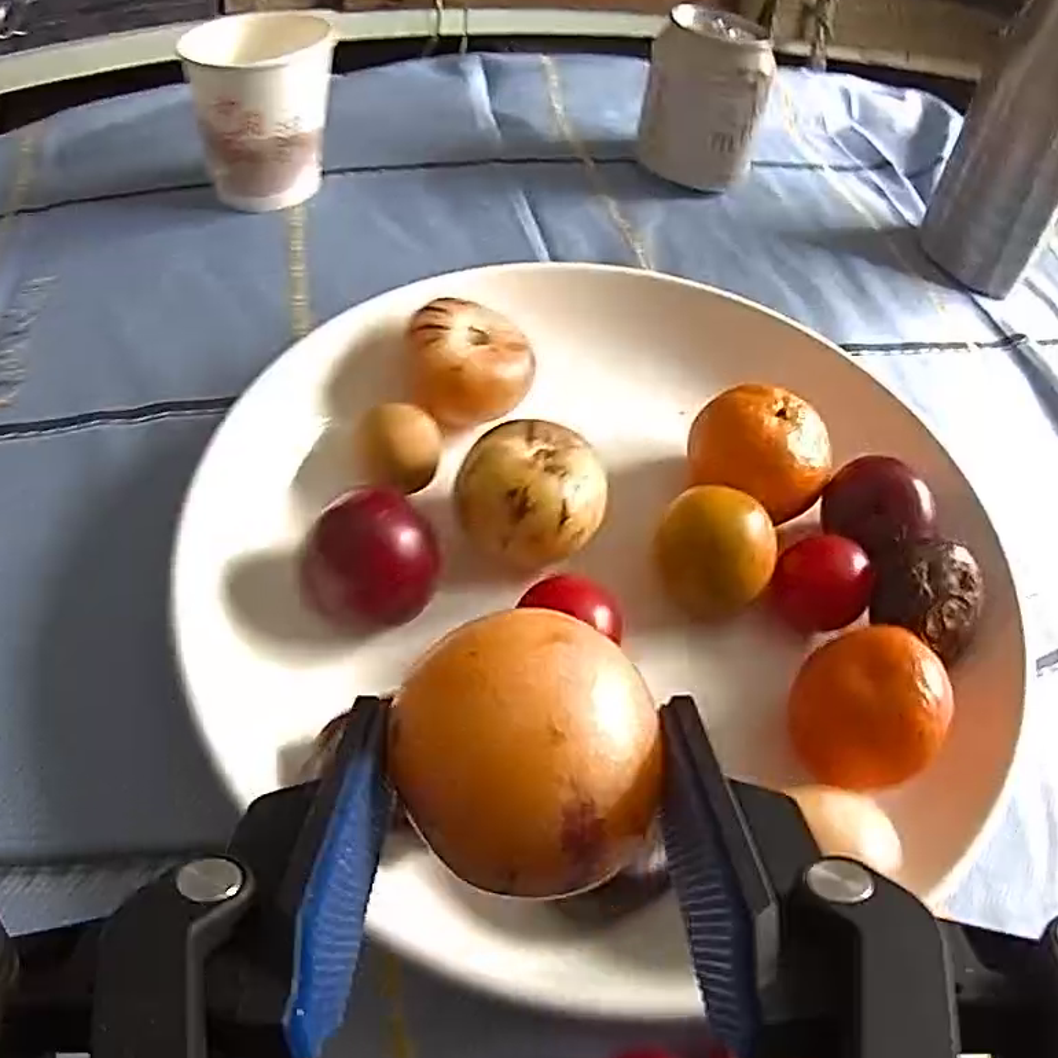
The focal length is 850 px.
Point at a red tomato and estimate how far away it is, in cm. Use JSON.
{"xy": [819, 584], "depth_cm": 23.8}
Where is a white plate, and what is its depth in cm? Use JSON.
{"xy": [636, 349], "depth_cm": 31.3}
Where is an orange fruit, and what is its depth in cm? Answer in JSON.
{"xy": [873, 697], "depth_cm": 20.0}
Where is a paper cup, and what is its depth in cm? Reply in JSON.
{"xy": [254, 70], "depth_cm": 31.1}
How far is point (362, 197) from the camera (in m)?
0.390
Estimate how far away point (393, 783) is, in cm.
11.5
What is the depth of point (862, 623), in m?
0.241
